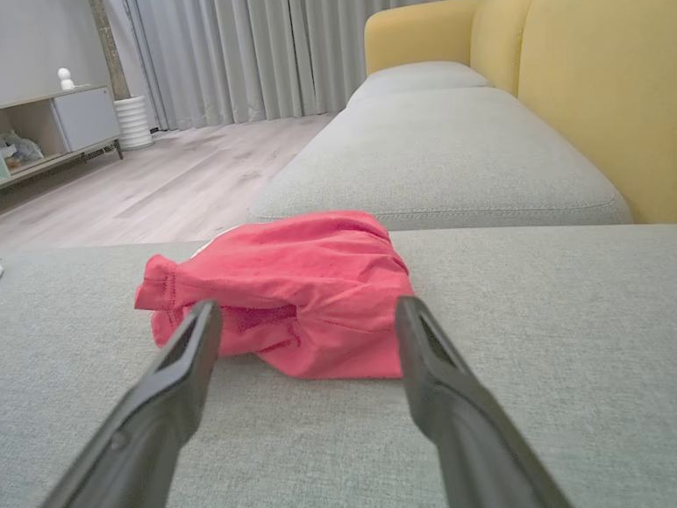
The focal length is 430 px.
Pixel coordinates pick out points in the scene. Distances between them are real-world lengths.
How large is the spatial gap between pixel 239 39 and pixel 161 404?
409.1 cm

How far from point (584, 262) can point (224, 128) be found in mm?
3753

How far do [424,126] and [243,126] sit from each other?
10.022 feet

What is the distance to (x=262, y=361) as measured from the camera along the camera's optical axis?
0.26m

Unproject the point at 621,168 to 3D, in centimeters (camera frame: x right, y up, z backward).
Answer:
(44.9, 13.6, -72.5)

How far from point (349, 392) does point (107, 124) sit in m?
3.20

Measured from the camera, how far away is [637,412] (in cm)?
21.5

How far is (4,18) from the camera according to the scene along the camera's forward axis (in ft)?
8.20

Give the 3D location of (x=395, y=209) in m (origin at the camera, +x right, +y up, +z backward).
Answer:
(0.080, 0.062, -0.621)

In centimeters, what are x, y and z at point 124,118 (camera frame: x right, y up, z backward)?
(-162.1, 102.8, -319.3)

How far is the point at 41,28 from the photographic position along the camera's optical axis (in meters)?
2.77

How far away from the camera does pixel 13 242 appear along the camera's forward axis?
67.27 inches

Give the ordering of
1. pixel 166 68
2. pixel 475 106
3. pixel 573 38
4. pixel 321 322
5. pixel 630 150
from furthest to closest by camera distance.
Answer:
pixel 166 68, pixel 475 106, pixel 573 38, pixel 630 150, pixel 321 322

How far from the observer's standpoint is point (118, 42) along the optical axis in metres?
3.56

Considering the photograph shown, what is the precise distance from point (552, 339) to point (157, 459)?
0.26 meters

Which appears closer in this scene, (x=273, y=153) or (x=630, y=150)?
(x=630, y=150)

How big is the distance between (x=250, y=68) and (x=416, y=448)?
3.99 m

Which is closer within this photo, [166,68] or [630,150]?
[630,150]

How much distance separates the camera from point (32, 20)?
8.864ft

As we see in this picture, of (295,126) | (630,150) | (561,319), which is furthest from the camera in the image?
(295,126)

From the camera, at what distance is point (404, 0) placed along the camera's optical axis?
11.089 ft

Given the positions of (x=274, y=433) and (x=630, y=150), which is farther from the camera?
(x=630, y=150)

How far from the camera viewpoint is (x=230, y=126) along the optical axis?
380.7 centimetres
